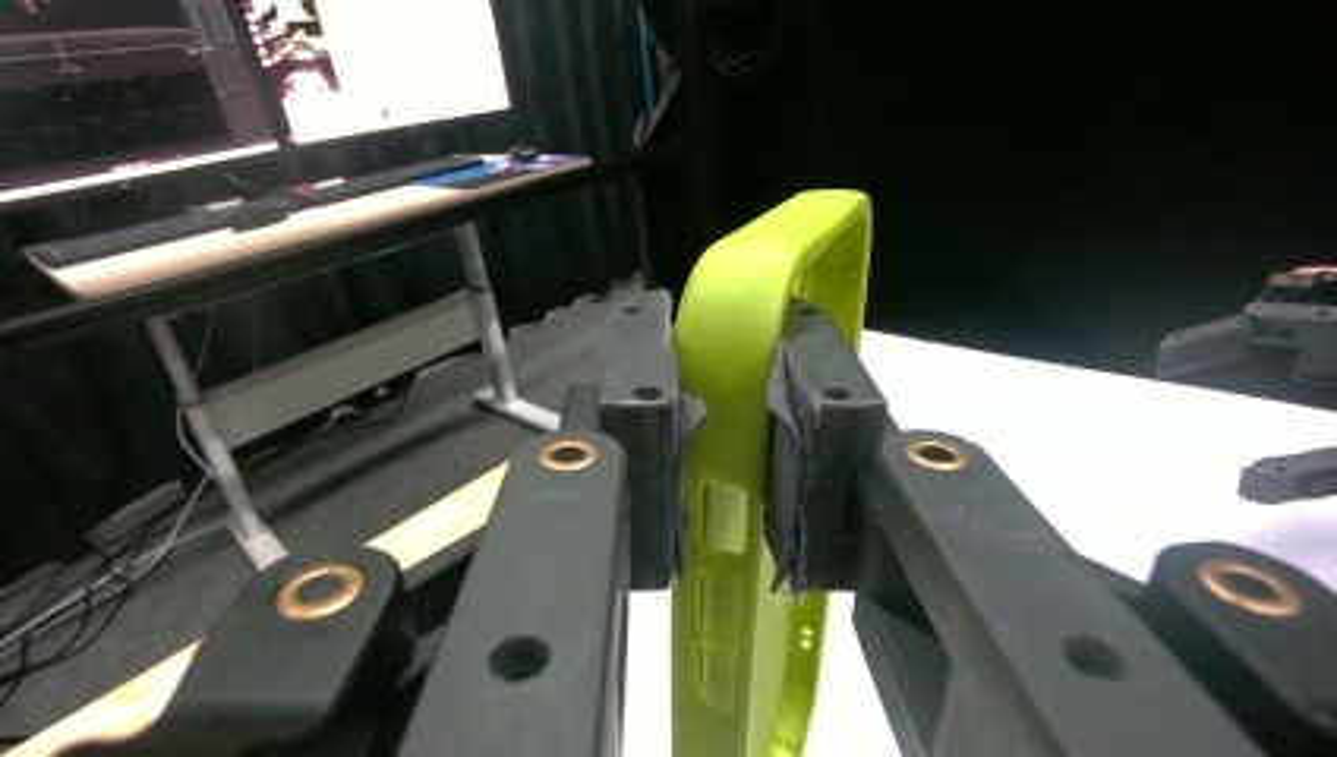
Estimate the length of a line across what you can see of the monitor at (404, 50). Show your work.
Physical size ≈ 57.7 cm
Edge pixels: (265, 74), (495, 35)
Size in pixels = √((495 - 265)² + (74 - 35)²) = 233 px
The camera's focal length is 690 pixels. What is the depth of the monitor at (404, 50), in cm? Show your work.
Distance = focal length · physical size / size in pixels = 690 · 57.7 / 233 = 170.9 cm
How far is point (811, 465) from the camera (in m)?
0.083
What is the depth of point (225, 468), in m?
1.527
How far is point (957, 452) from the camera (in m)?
0.077
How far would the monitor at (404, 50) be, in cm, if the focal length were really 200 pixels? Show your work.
Distance = focal length · physical size / size in pixels = 200 · 57.7 / 233 = 49.5 cm
